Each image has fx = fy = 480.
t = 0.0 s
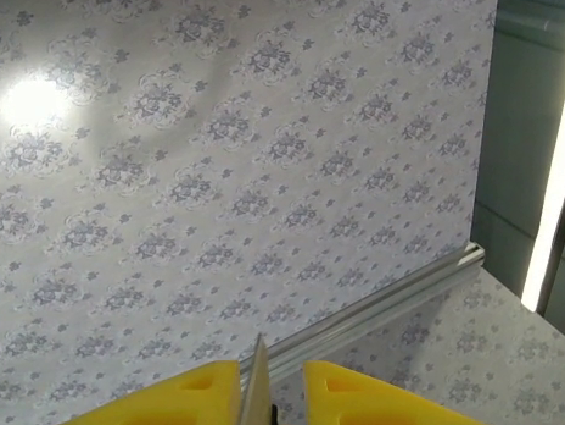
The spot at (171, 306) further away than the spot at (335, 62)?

Yes

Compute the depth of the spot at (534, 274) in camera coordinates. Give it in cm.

Approximately 251.5 cm

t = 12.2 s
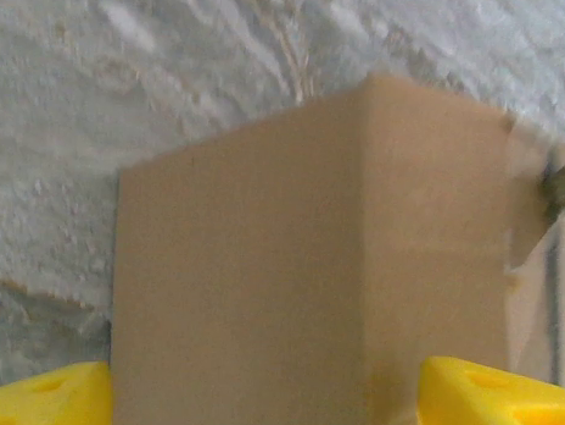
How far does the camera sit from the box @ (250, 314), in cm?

Approximately 13.0 cm

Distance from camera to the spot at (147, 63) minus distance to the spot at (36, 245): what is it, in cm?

Approximately 3.3 cm

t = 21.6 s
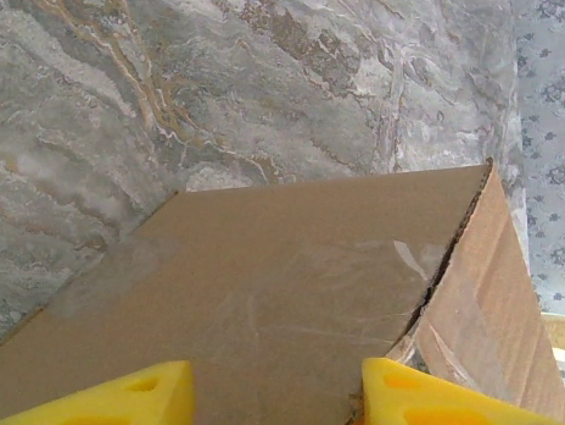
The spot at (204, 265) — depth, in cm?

Approximately 16.6 cm

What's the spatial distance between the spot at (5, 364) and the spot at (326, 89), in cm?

Approximately 26.2 cm

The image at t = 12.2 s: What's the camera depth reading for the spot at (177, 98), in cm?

Approximately 24.8 cm

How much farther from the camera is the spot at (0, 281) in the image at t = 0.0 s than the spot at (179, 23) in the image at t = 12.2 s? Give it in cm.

26.4 cm

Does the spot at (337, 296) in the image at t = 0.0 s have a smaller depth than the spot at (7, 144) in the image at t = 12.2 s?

No

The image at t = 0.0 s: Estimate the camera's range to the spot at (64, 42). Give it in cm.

Approximately 41.5 cm

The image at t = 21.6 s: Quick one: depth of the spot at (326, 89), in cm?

Approximately 34.4 cm

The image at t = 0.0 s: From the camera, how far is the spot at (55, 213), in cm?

Approximately 50.0 cm

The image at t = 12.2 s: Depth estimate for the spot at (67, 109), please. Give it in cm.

Approximately 21.4 cm

